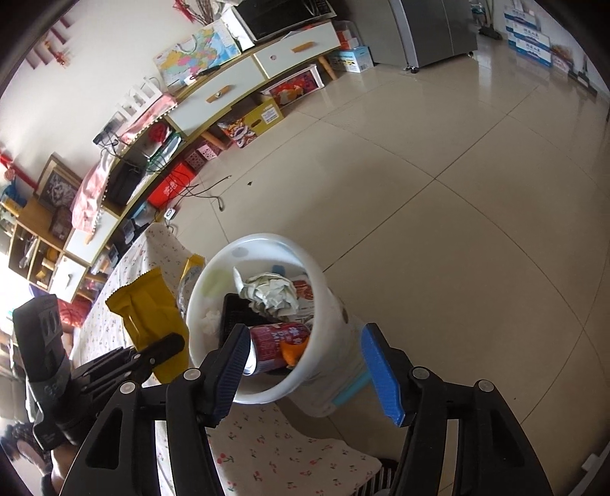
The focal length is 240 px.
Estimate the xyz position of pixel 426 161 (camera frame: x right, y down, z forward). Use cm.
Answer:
(35.9, -32.1, 58.9)

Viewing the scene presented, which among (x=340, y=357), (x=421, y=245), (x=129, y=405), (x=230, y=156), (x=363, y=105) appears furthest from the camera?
(x=230, y=156)

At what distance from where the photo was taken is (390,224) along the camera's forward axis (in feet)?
1.828

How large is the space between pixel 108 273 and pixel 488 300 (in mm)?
1794

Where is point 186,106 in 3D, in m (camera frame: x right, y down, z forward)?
(-0.540, -0.729, 0.769)

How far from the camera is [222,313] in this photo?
0.964 ft

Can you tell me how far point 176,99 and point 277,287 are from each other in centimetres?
104.2

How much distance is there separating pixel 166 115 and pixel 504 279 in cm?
132.4

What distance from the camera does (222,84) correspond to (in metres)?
0.775

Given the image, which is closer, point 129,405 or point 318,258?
point 129,405

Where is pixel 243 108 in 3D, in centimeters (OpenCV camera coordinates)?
(-32.8, -83.3, 98.5)

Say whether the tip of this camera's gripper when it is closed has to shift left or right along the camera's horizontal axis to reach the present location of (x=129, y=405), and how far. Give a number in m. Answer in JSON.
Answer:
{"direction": "left", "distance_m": 0.061}

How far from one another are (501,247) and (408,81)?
3.164 ft

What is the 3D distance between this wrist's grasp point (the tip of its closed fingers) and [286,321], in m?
0.151

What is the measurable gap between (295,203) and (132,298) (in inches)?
23.45

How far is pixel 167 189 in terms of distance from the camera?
1041 millimetres

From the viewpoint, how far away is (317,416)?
0.330 m

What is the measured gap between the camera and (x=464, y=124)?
1.929ft

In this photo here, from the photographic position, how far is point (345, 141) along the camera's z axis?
74.8cm

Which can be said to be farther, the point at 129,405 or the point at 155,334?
the point at 155,334

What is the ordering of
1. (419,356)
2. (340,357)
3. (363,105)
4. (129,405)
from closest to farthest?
(129,405), (340,357), (419,356), (363,105)

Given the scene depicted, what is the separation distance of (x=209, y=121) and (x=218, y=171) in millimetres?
263

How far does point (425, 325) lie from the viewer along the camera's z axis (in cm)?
43.3

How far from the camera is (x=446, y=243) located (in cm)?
48.0

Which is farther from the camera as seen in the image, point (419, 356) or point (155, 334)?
point (419, 356)

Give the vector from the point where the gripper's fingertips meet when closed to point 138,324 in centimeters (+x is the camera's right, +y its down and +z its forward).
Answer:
(-15.4, 1.4, 4.0)

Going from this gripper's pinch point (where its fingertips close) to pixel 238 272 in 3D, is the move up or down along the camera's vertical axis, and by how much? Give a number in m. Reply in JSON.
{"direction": "up", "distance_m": 0.031}
